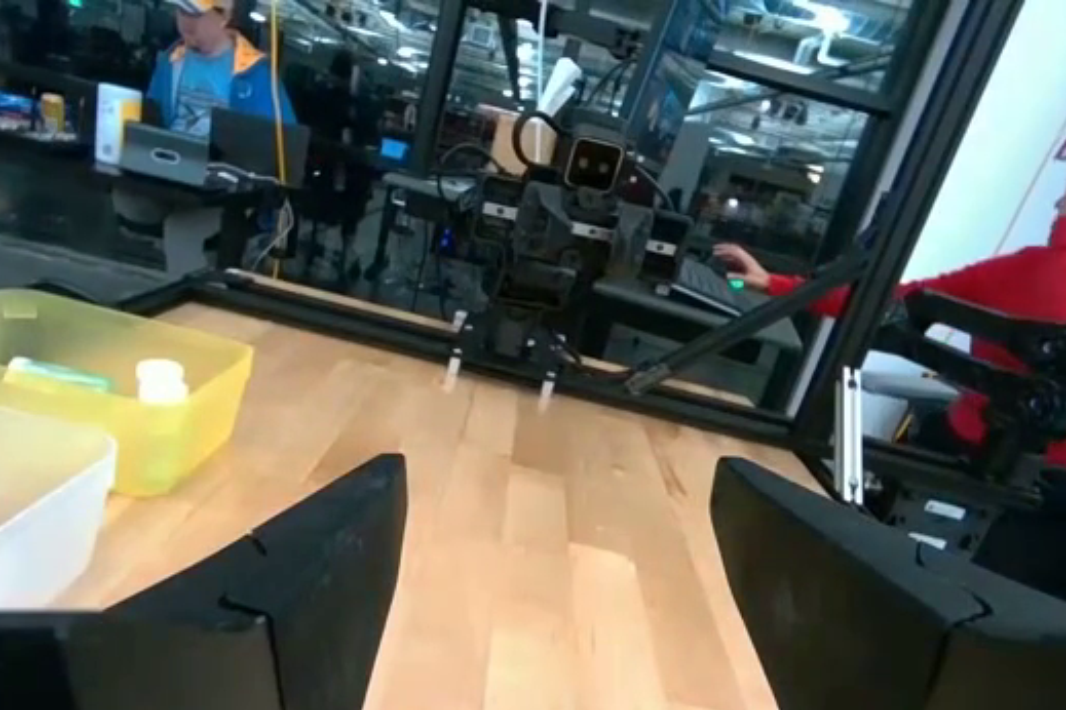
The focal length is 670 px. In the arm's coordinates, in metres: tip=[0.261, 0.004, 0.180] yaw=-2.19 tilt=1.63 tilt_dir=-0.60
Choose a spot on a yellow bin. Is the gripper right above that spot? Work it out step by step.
Yellow bin: at (161, 438)
Going straight down, the gripper lands: below the image
Error right in the image ≈ -0.181 m
Error up in the image ≈ 0.265 m
Image right, in the arm's axes = (cos(yaw), sin(yaw)) = (cos(-2.19), sin(-2.19)) = (-0.580, -0.814)
Image up, in the arm's axes = (-sin(yaw), cos(yaw)) = (0.814, -0.580)
Move = error right * image right + error up * image up = -0.181 * (-0.580, -0.814) + 0.265 * (0.814, -0.580) = (0.321, -0.006) m
Target = tip + move = (0.261, 0.004) + (0.321, -0.006) = (0.582, -0.002) m
Length of the move = sqrt(0.321^2 + (-0.006)^2) = 0.321 m
Lined up (within 0.02 m)? 0.321 >= 0.02, so no
